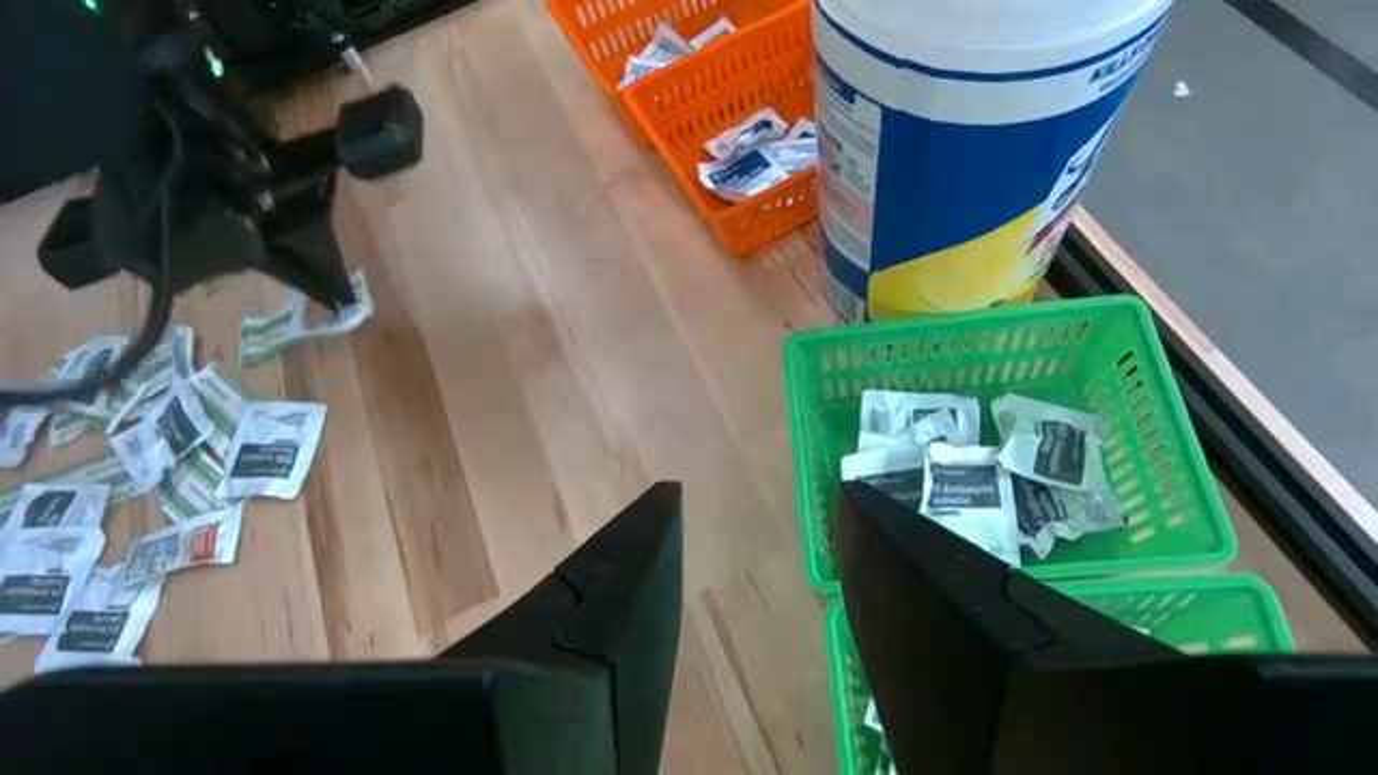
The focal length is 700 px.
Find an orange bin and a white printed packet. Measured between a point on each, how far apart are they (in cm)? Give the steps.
Orange bin: pixel (748, 74), depth ≈ 41.5 cm
White printed packet: pixel (274, 442), depth ≈ 38.8 cm
Gap across the image ≈ 34.6 cm
Depth gap = 41.5 − 38.8 = 2.7 cm
Straight-line distance = √(gap across the image² + depth gap²) = √(34.6² + 2.7²) = 34.7 cm
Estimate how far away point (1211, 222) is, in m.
1.315
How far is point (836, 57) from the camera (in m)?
0.222
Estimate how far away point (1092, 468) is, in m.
0.306
